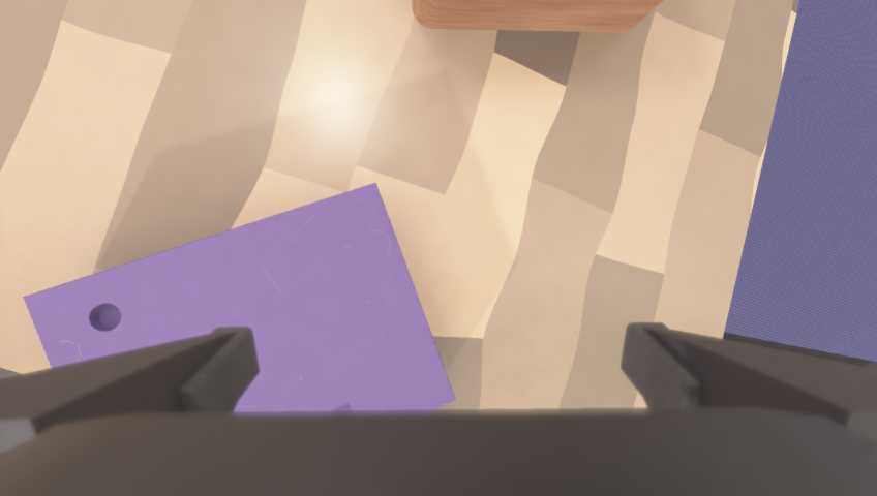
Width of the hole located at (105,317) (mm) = 12 millimetres
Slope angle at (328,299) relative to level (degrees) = 0°
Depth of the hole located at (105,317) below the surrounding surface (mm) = 6 millimetres
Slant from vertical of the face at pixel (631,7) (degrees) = 0°
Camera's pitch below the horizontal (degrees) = 79°
